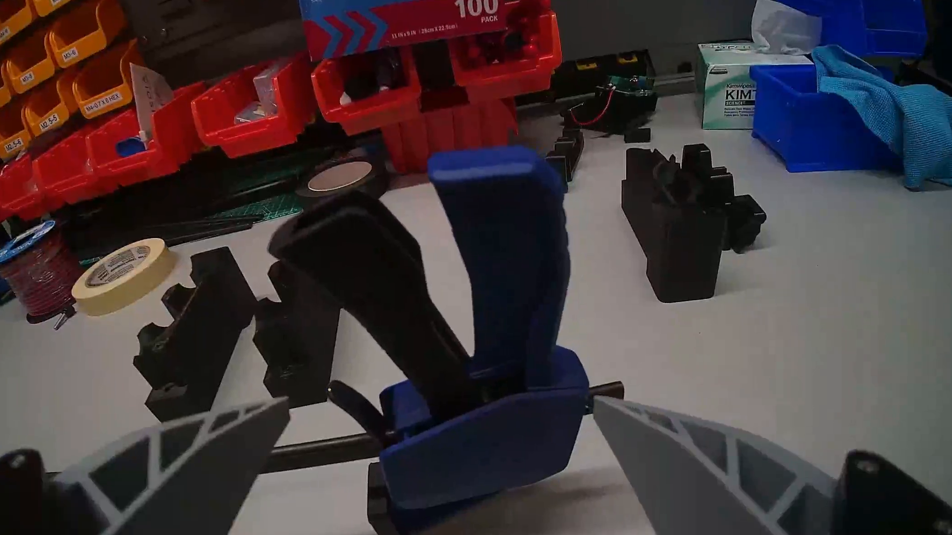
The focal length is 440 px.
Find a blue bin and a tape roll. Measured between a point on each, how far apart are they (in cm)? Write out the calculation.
Blue bin: pixel (810, 127), depth ≈ 34.2 cm
Tape roll: pixel (143, 274), depth ≈ 43.9 cm
Offset across the image ≈ 65.4 cm
Depth offset = 43.9 - 34.2 = 9.7 cm
Straight-line distance = √(offset across the image² + depth offset²) = √(65.4² + 9.7²) = 66.1 cm
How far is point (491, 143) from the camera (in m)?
0.51
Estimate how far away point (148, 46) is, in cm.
55.6
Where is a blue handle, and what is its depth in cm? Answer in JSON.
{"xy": [499, 193], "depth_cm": 10.0}
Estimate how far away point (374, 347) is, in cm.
30.4
